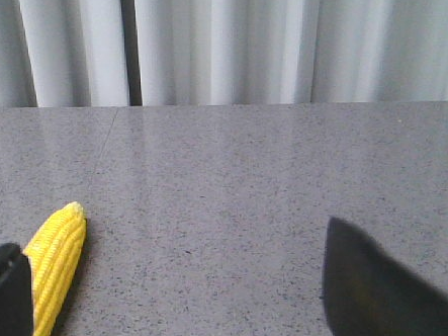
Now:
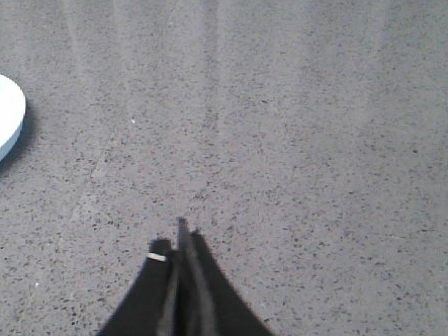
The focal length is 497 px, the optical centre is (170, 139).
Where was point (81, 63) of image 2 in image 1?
[13, 220]
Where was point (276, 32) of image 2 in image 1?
[196, 175]
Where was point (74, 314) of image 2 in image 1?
out of view
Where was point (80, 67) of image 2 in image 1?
[12, 224]
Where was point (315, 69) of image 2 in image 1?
[231, 213]
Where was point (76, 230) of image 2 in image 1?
out of view
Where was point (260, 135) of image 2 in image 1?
[185, 290]
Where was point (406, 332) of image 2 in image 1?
out of view
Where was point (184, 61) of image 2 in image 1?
[113, 211]
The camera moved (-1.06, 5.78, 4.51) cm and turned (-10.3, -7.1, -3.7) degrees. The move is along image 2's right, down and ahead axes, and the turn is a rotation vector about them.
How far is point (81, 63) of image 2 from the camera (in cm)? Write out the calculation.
Match in image 1: (13, 220)
Lens distortion: small
Corrected for the turn = (13, 220) rotated by (10.3, 7.1, 3.7) degrees = (78, 121)
Disparity in y = 121 - 63 = 58 px
Pixels from centre = 121 - 139 = -18 px
Depth = (focal length * move down - pixels from centre * move ahead) / disparity = (497 * 5.78 - (-18) * 4.51) / 58 = (2872.66 - (-81.18)) / 58 = 2953.84 / 58 = 50.9 cm
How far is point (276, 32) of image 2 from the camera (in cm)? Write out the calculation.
Match in image 1: (196, 175)
Lens distortion: small
Corrected for the turn = (196, 175) rotated by (10.3, 7.1, 3.7) degrees = (259, 89)
Disparity in y = 89 - 32 = 57 px
Pixels from centre = 89 - 139 = -50 px
Depth = (focal length * move down - pixels from centre * move ahead) / disparity = (497 * 5.78 - (-50) * 4.51) / 57 = (2872.66 - (-225.5)) / 57 = 3098.16 / 57 = 54.4 cm
